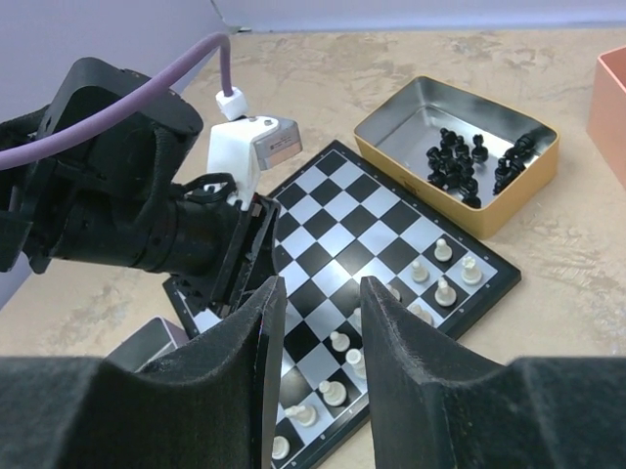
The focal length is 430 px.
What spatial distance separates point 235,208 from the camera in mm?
311

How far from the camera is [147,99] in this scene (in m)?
0.210

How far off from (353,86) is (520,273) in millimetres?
373

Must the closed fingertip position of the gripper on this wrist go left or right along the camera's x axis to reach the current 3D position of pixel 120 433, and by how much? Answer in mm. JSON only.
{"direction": "left", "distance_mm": 20}

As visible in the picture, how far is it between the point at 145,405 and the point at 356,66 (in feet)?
2.154

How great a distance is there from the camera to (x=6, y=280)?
2.194 ft

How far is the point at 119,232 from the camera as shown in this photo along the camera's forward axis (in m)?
0.260

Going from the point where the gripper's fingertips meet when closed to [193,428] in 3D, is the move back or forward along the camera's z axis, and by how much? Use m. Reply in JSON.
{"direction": "back", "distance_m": 0.097}

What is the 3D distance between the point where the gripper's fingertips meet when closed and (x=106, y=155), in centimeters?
14.9

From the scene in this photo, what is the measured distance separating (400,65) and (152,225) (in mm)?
462

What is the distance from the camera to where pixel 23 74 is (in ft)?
2.068

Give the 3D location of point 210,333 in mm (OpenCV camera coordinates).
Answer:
(-22, 22, 94)

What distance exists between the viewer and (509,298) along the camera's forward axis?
1.202 feet

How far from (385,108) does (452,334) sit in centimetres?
27.4

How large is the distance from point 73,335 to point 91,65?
1.460 feet

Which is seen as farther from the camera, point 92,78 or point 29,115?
point 29,115

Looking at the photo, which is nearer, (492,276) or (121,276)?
(492,276)

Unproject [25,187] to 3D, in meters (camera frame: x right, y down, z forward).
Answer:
(-0.148, -0.024, 0.222)

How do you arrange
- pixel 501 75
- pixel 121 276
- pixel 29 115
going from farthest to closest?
pixel 121 276
pixel 501 75
pixel 29 115

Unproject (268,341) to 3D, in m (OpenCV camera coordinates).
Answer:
(-0.010, 0.025, 0.098)

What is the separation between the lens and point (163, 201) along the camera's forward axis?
25.7 centimetres

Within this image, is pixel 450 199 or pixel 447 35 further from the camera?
pixel 447 35

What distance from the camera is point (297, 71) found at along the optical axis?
69.0 cm

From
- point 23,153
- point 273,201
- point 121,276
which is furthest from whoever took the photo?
point 121,276

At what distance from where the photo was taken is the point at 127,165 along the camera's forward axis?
0.233 meters

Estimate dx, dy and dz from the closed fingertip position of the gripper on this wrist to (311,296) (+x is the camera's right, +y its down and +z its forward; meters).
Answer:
(-0.004, 0.045, 0.276)

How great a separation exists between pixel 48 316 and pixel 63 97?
48.4 centimetres
